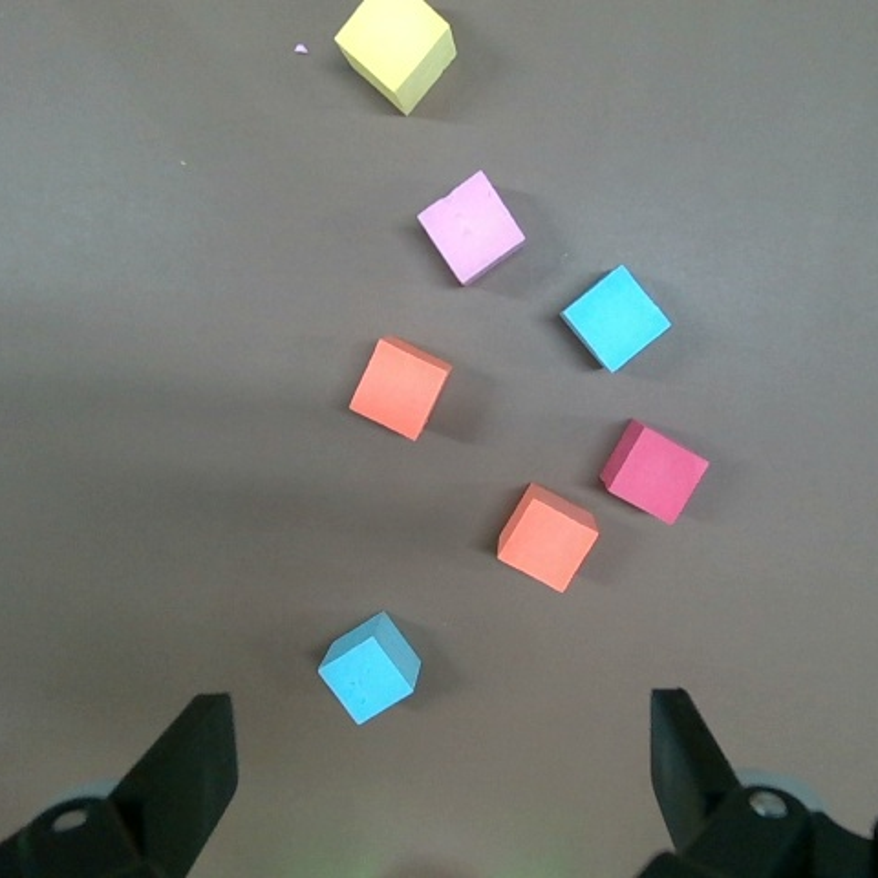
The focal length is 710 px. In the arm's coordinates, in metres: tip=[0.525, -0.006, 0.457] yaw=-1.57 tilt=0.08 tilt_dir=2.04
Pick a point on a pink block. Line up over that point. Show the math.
Pink block: at (655, 474)
Spot straight below the gripper: (510, 430)
Offset right in the image ~ 0.117 m
Offset up in the image ~ -0.028 m
Image right, in the arm's axes = (cos(yaw), sin(yaw)) = (cos(-1.57), sin(-1.57)) = (0.001, -1.000)
Image up, in the arm's axes = (-sin(yaw), cos(yaw)) = (1.000, 0.001)
Move = offset right * image right + offset up * image up = 0.117 * (0.001, -1.000) + (-0.028) * (1.000, 0.001) = (-0.028, -0.117) m
Target = tip + move = (0.525, -0.006) + (-0.028, -0.117) = (0.497, -0.123) m
Distance to move = sqrt((-0.028)**2 + (-0.117)**2) = 0.120 m
Lined up already (within 0.02 m)? 0.120 >= 0.02, so no
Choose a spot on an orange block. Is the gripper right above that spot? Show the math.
Orange block: at (549, 535)
Spot straight below the gripper: (510, 430)
Offset right in the image ~ 0.034 m
Offset up in the image ~ -0.078 m
Image right, in the arm's axes = (cos(yaw), sin(yaw)) = (cos(-1.57), sin(-1.57)) = (0.001, -1.000)
Image up, in the arm's axes = (-sin(yaw), cos(yaw)) = (1.000, 0.001)
Move = offset right * image right + offset up * image up = 0.034 * (0.001, -1.000) + (-0.078) * (1.000, 0.001) = (-0.078, -0.034) m
Target = tip + move = (0.525, -0.006) + (-0.078, -0.034) = (0.447, -0.040) m
Distance to move = sqrt((-0.078)**2 + (-0.034)**2) = 0.085 m
Lined up (within 0.02 m)? 0.085 >= 0.02, so no
